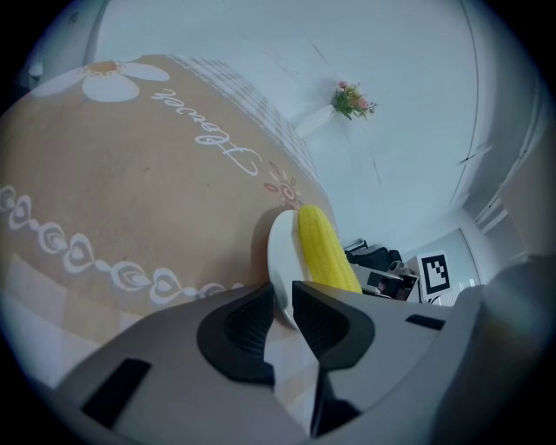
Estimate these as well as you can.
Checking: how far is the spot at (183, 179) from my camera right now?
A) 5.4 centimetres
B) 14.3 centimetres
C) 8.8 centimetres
C
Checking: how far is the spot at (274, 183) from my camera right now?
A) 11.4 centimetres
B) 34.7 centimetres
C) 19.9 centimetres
C
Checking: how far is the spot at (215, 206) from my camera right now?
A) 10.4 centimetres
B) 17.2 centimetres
A
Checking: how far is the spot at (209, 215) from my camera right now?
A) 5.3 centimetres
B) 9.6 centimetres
B
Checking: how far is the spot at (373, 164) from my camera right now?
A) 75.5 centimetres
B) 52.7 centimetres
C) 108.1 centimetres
A
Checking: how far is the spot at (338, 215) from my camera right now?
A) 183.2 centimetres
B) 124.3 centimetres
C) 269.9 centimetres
B
